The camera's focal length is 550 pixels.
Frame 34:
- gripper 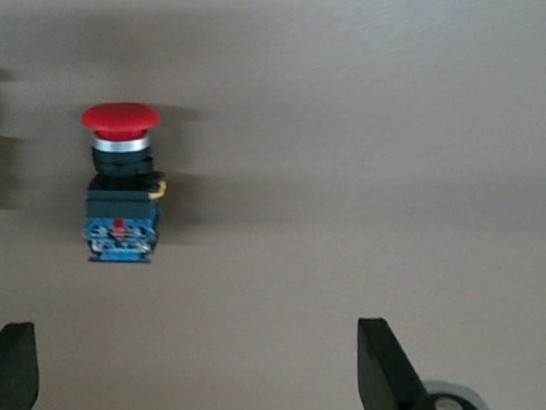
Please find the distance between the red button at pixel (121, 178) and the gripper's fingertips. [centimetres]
It's 12.8 cm.

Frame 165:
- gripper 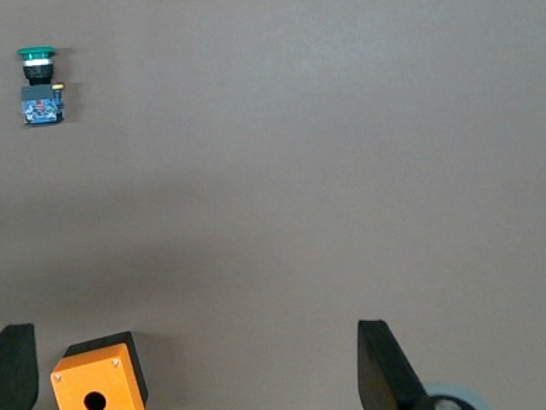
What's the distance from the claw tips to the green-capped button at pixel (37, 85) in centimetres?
Around 44.5 cm to the green-capped button at pixel (37, 85).

